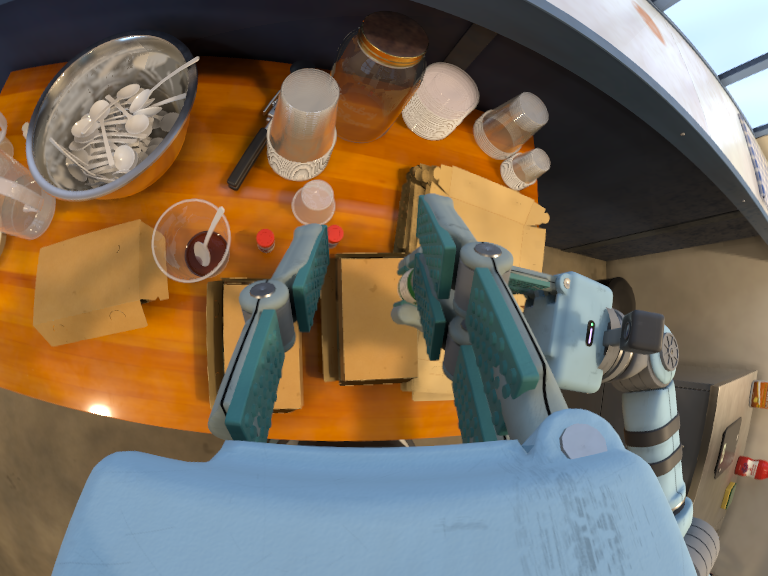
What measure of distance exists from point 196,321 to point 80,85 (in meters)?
0.40

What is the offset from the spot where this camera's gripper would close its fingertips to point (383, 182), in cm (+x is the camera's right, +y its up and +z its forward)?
(0.4, 15.1, 38.0)

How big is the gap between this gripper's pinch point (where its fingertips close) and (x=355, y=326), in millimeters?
304

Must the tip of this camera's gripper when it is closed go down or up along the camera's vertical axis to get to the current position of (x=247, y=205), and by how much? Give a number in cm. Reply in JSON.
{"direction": "up", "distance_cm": 10.6}

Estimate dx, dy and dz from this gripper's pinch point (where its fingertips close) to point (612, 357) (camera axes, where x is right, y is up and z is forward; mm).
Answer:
(172, -60, 82)

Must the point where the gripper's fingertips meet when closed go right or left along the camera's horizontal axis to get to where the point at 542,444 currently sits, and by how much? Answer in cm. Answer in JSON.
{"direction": "right", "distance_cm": 2.6}

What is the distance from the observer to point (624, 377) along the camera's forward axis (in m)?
0.23

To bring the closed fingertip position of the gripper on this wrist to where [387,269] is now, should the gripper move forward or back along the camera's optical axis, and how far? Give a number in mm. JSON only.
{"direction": "forward", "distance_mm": 305}

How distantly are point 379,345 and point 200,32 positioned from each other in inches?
21.55

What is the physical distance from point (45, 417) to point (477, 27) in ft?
5.79

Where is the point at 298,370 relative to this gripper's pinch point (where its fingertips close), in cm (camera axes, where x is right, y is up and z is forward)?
(-10.0, -10.9, 27.6)

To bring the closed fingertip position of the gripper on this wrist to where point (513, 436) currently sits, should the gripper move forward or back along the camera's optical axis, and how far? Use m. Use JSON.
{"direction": "back", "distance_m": 0.077}

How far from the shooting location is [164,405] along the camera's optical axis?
0.39m

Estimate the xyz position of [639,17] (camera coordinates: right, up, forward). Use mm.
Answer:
(384, 407, 305)

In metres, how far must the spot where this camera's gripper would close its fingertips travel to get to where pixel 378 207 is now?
0.39

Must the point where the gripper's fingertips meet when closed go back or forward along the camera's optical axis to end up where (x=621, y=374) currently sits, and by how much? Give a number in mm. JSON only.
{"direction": "forward", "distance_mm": 103}

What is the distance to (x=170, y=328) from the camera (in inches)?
15.94

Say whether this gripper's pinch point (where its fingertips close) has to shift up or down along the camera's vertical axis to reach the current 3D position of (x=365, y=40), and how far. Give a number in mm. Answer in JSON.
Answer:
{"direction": "up", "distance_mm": 260}

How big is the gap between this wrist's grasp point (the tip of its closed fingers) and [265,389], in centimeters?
6.7

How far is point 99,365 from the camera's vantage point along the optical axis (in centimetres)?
36.6
